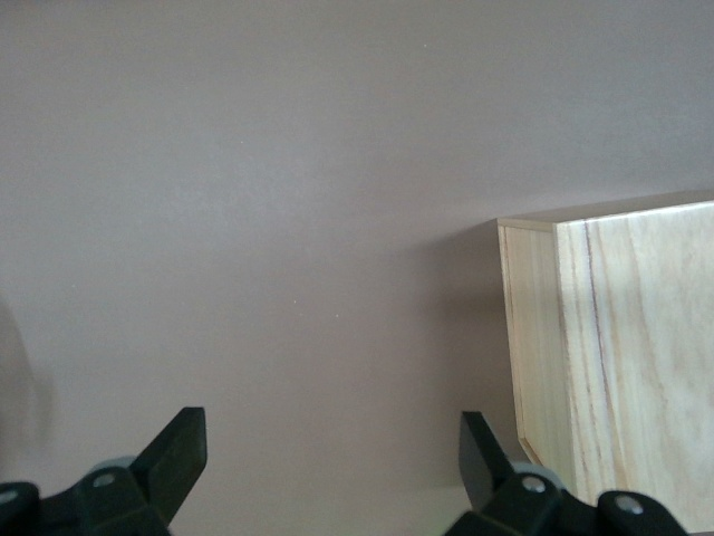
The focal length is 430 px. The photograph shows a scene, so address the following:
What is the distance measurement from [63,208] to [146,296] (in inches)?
7.08

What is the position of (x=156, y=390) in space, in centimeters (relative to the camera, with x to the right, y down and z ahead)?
(-32.2, 18.6, 67.9)

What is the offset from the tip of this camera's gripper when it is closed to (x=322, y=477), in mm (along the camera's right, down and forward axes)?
(-50, 264, 523)

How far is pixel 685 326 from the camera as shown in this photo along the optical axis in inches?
16.49

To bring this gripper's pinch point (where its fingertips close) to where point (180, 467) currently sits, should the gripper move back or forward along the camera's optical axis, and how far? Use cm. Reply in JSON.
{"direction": "back", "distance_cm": 3.5}

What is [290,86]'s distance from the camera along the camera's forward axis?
23.86 inches

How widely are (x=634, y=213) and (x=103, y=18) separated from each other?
719 mm

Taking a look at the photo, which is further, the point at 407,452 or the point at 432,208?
the point at 407,452

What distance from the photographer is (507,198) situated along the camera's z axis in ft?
2.02

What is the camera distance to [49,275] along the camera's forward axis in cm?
66.0

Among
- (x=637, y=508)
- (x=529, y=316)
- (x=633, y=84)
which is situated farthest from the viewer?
(x=633, y=84)

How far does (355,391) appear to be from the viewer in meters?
0.67

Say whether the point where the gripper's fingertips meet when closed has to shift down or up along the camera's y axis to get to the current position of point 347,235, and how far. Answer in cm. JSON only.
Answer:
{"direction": "up", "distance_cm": 11.7}

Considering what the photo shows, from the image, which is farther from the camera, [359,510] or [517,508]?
[359,510]

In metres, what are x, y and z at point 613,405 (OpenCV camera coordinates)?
(0.255, 0.134, 0.433)

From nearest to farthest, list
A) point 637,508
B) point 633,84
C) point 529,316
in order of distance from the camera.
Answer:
1. point 637,508
2. point 529,316
3. point 633,84

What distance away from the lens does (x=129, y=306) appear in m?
0.66

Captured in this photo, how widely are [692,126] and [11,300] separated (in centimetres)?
103.4

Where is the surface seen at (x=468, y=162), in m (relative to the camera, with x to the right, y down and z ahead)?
(0.152, -0.156, 0.611)

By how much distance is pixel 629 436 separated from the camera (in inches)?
17.22

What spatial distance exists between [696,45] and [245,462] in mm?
887

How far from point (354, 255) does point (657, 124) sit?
1.508 feet

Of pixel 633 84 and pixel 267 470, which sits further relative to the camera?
pixel 267 470

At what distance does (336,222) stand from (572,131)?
1.167 ft

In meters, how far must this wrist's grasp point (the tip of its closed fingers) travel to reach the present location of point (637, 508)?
0.10

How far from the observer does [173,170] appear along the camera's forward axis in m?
0.63

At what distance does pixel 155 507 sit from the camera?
88 millimetres
